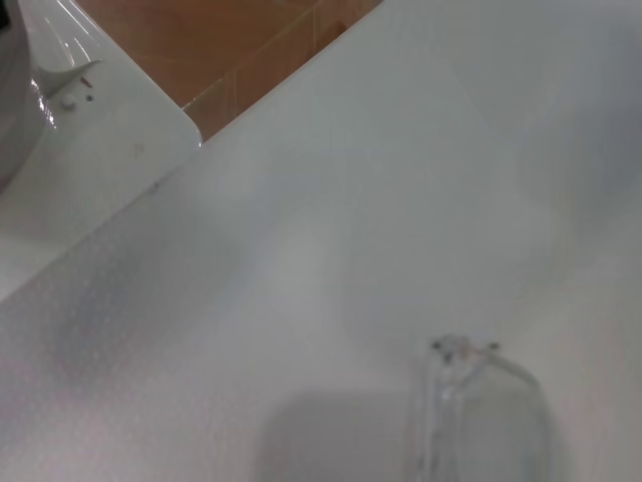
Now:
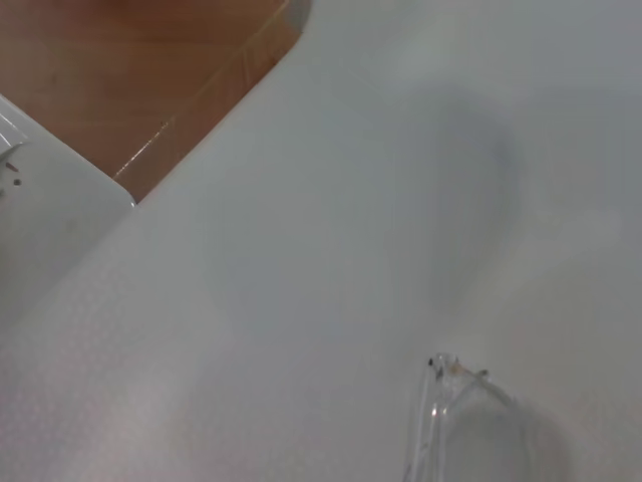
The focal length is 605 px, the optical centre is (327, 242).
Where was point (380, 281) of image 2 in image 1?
[536, 173]
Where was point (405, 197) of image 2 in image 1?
[568, 95]
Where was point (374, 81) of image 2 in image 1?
out of view
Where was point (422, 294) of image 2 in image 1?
[575, 193]
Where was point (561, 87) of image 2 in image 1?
out of view
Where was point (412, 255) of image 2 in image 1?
[569, 153]
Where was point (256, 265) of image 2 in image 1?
[421, 133]
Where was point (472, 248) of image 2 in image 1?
[627, 158]
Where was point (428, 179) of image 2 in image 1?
[591, 82]
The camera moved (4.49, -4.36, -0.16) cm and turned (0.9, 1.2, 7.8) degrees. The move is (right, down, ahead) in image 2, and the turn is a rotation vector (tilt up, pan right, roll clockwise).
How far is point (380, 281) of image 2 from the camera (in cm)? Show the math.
In image 1: (536, 173)
Lens distortion: small
Without the rotation = (536, 173) rotated by (-0.9, -1.2, -7.8) degrees = (511, 156)
Parallax in x = 511 - 380 = 131 px
Pixels from centre = 511 - 327 = 184 px
Depth = (focal length * move right - pixels from centre * move ahead) / parallax = (605 * 4.49 - 184 * (-0.16)) / 131 = (2716.45 - (-29.44)) / 131 = 2745.89 / 131 = 21.0 cm
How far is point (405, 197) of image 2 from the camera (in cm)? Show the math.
In image 1: (568, 95)
Lens distortion: small
Without the rotation = (568, 95) rotated by (-0.9, -1.2, -7.8) degrees = (531, 76)
Parallax in x = 531 - 405 = 126 px
Pixels from centre = 531 - 327 = 204 px
Depth = (focal length * move right - pixels from centre * move ahead) / parallax = (605 * 4.49 - 204 * (-0.16)) / 126 = (2716.45 - (-32.64)) / 126 = 2749.09 / 126 = 21.8 cm
